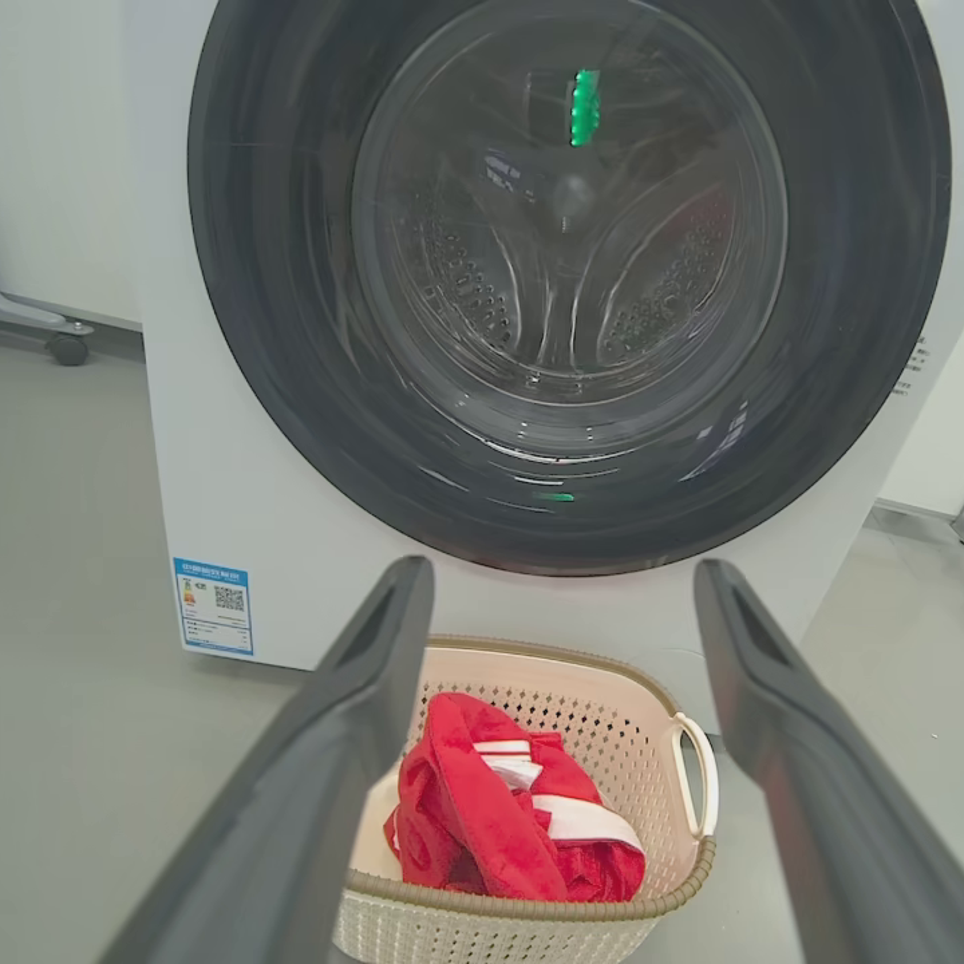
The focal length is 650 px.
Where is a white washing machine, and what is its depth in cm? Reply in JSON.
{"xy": [571, 243], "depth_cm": 47.5}
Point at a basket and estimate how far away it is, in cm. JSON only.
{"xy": [577, 694], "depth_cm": 59.9}
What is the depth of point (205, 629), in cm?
61.8
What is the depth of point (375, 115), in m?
0.420
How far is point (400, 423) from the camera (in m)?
0.493
